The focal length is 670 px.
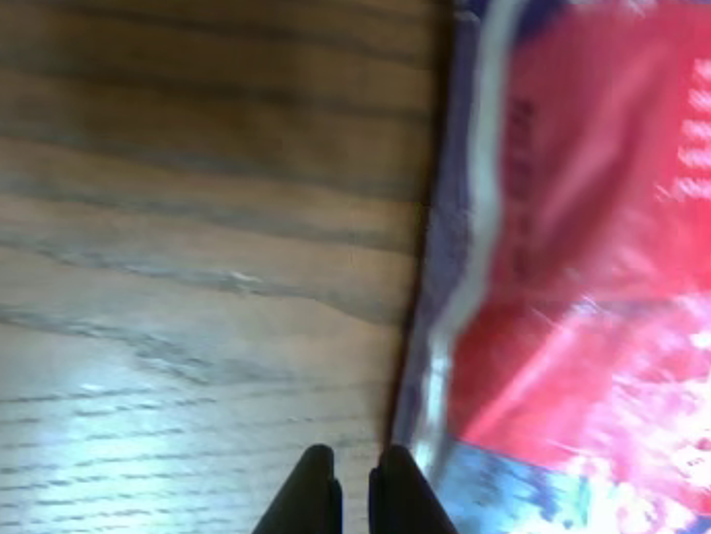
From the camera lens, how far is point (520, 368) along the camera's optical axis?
0.11m

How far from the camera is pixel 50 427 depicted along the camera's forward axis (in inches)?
5.56

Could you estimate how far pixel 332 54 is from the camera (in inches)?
5.31

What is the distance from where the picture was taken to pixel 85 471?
0.479ft

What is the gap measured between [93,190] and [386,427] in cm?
8.7

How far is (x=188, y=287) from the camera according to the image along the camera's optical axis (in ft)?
0.46

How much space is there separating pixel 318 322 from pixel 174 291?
0.03m

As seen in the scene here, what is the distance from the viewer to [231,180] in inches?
5.38

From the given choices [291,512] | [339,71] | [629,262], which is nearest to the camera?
[291,512]

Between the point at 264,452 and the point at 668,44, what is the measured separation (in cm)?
11.8

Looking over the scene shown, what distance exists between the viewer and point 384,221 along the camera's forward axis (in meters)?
0.15

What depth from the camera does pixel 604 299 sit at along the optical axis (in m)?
0.10

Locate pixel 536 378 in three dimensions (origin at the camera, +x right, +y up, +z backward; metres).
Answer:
(0.029, -0.018, -0.109)

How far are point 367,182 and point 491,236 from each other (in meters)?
0.04

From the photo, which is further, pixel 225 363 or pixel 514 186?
pixel 225 363

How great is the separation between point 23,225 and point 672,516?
5.09 inches

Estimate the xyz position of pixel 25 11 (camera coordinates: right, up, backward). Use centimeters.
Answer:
(-5.9, 4.6, -11.7)

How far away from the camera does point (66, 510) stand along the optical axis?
14.8 centimetres

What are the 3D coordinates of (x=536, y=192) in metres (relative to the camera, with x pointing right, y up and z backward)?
(0.028, 0.012, -0.105)

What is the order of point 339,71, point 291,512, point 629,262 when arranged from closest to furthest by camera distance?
point 291,512 < point 629,262 < point 339,71

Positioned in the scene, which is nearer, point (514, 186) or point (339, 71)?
point (514, 186)

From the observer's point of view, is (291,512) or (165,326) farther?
(165,326)

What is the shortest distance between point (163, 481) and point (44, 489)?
0.03 metres
